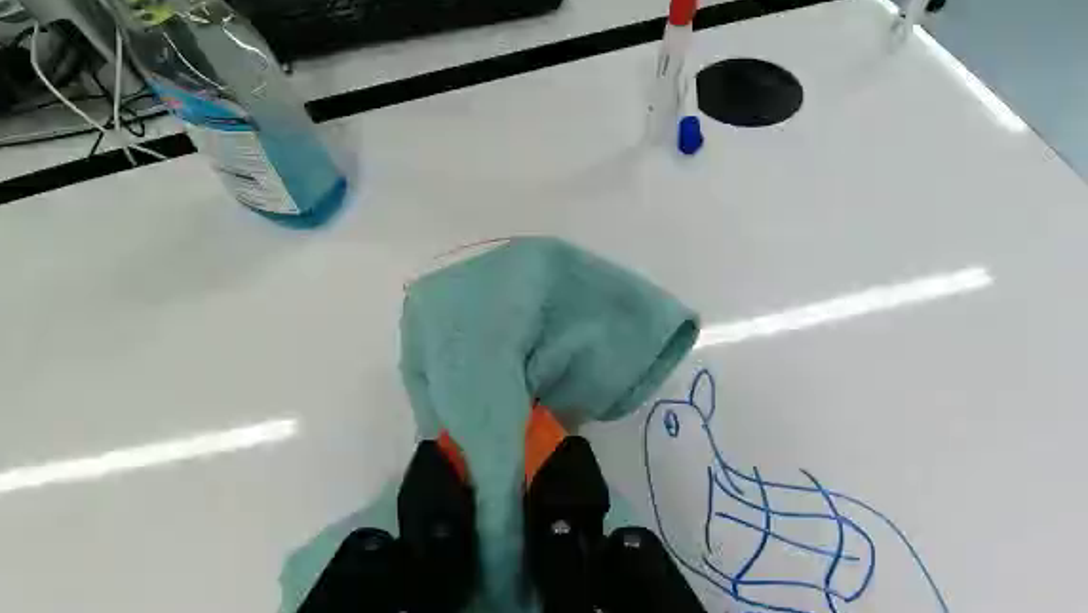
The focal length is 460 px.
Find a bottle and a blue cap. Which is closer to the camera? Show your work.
Bottle: at (215, 73), depth ≈ 27.0 cm
Blue cap: at (689, 128), depth ≈ 35.6 cm
Compare the depths: 27.0 < 35.6
Closer to the camera: bottle
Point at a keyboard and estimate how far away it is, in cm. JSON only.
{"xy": [316, 16], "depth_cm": 44.6}
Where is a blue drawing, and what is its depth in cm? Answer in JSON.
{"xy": [803, 553], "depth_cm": 23.5}
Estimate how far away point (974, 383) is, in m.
0.26
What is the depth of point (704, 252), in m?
0.32
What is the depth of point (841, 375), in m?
0.27
